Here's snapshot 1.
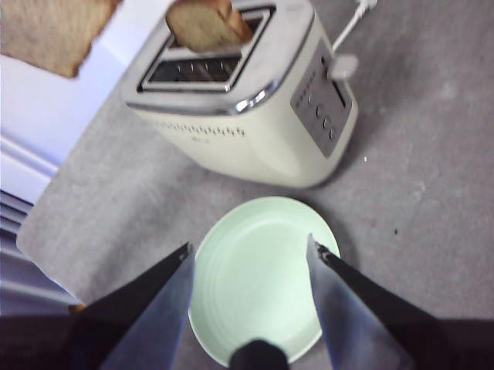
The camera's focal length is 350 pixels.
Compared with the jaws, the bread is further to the left in the image.
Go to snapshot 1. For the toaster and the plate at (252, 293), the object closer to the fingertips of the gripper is the toaster.
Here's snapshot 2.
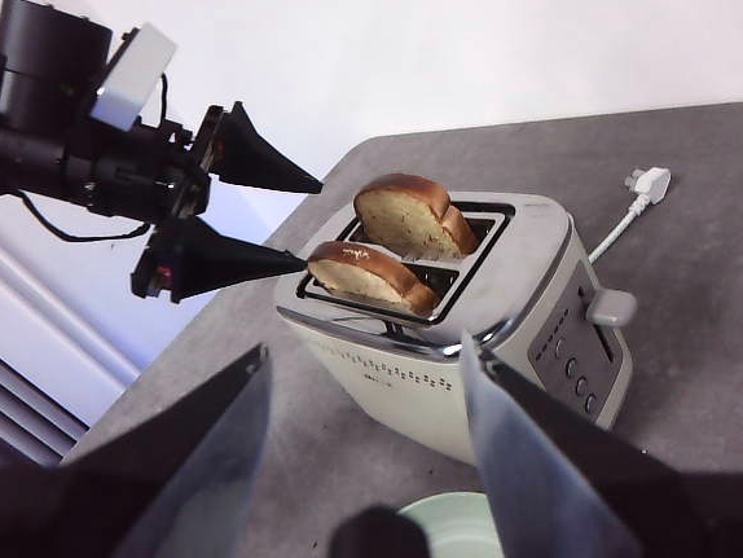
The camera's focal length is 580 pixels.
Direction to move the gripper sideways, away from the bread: left.
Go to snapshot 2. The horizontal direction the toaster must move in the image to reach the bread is left.
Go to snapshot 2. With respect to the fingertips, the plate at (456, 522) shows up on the right side of the frame.
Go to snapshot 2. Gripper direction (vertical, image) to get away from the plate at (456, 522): up.
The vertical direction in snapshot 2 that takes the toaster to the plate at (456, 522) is down.
